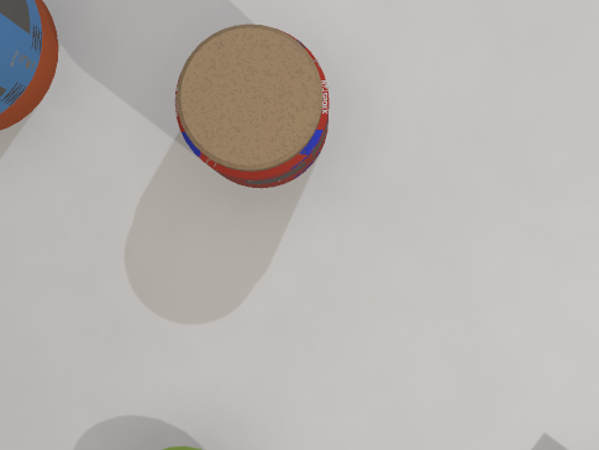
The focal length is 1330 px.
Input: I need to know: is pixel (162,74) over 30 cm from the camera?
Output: Yes.
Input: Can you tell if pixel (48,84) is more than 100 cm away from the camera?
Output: No.
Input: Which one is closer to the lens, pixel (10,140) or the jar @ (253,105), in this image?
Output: The jar @ (253,105) is nearer the lens.
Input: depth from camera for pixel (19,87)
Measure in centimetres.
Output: It's roughly 63.1 cm from the lens.
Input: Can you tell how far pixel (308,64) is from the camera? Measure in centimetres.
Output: It's 56.9 cm away.
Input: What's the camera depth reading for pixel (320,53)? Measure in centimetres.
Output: About 68.1 cm from the camera.
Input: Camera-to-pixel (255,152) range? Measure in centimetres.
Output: Roughly 56.9 cm from the viewpoint.
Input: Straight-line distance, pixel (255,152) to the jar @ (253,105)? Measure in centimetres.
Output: roughly 2.0 cm
